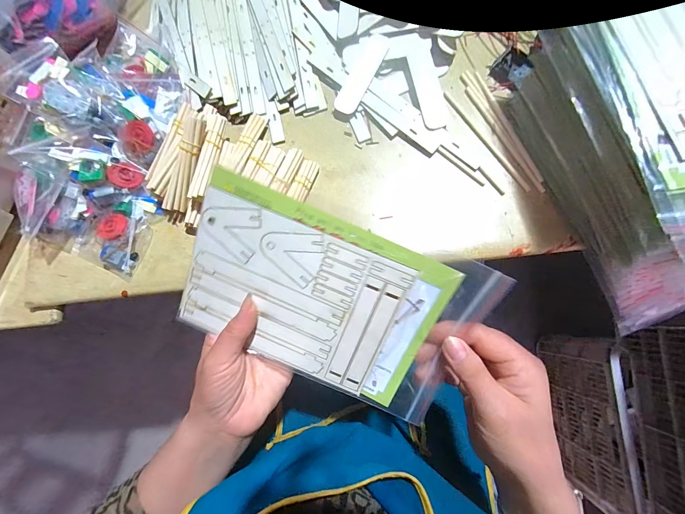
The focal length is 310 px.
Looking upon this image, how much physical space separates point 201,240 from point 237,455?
20.0 cm

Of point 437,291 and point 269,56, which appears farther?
point 269,56

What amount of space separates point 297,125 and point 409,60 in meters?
0.15

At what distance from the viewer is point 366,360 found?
10.46 inches

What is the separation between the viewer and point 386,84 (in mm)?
371

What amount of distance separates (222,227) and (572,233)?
0.34 m

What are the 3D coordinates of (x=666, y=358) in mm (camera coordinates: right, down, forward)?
(577, 180, 549)

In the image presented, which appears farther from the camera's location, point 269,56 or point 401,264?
point 269,56

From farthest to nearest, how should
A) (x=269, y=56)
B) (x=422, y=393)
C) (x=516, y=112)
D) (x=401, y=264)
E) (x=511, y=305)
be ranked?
1. (x=511, y=305)
2. (x=269, y=56)
3. (x=516, y=112)
4. (x=422, y=393)
5. (x=401, y=264)

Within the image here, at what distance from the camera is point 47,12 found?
1.247ft

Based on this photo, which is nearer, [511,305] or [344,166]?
[344,166]

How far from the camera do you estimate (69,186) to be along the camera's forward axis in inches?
13.67

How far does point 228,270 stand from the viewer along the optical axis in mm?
267

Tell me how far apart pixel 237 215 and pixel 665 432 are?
803 mm

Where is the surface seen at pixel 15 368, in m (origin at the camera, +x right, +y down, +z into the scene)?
(-1.066, 0.364, 1.004)

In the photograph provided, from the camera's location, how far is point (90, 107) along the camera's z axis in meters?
0.36

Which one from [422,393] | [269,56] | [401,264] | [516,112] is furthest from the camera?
[269,56]

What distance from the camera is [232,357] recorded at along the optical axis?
0.26 meters

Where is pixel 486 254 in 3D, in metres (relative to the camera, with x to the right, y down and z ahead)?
(0.151, -0.003, 0.322)

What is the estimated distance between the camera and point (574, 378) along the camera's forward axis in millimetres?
811

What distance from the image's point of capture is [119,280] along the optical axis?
35.4cm

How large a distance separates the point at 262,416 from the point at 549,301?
3.043 ft

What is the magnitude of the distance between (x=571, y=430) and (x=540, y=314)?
0.31 m
